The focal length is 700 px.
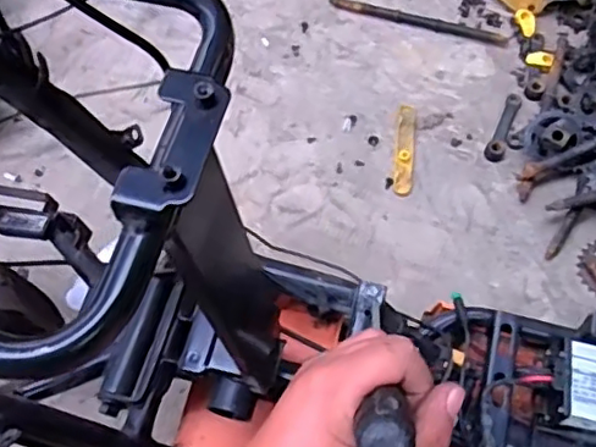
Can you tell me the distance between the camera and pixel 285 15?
1.193 meters

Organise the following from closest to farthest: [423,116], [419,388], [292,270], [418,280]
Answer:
[419,388] → [292,270] → [418,280] → [423,116]

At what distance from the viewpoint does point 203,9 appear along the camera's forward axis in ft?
1.138

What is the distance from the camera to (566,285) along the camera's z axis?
98.3 cm

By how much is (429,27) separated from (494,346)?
71.3 centimetres

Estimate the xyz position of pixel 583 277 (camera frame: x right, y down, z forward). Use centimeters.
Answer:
(40.4, 7.7, 98.9)

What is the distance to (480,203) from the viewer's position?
1030mm

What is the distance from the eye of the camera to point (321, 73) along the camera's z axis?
3.755ft

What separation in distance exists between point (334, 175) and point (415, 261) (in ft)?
0.598

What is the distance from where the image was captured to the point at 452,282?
0.974 meters

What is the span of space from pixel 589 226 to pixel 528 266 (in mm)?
123

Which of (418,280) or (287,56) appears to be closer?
(418,280)

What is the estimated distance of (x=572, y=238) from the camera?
1.014 m

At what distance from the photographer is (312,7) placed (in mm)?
1206

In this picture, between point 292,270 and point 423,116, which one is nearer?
point 292,270

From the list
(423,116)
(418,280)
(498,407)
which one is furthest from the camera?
(423,116)

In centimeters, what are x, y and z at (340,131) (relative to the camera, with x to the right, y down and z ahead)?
(6.6, -14.5, 109.3)

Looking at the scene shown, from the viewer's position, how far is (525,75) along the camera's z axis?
1136 millimetres

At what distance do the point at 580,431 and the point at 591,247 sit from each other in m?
0.464

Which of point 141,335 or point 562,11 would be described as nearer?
point 141,335

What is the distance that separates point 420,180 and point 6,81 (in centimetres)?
68.1

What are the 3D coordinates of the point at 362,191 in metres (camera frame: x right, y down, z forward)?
(0.096, -0.048, 1.037)

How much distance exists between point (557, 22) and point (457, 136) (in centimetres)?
29.7
